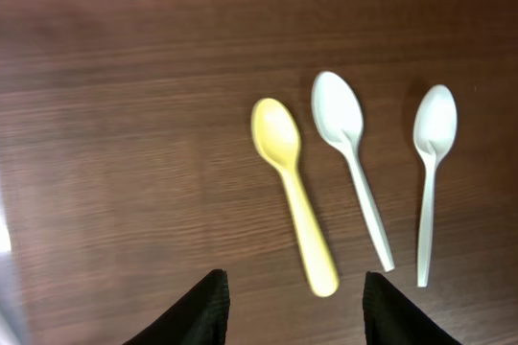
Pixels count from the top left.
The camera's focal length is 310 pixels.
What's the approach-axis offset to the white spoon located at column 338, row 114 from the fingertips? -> 16.9 centimeters.
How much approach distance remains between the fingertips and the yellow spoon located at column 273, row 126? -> 15.7 centimeters.
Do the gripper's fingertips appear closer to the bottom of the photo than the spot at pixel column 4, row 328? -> No.
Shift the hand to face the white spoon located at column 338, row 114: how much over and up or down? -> 3.2 centimeters right, 1.0 centimeters up.
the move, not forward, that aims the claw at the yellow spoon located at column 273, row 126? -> 1.7 centimeters left, 0.4 centimeters up.
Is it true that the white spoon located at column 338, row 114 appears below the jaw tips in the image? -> No.
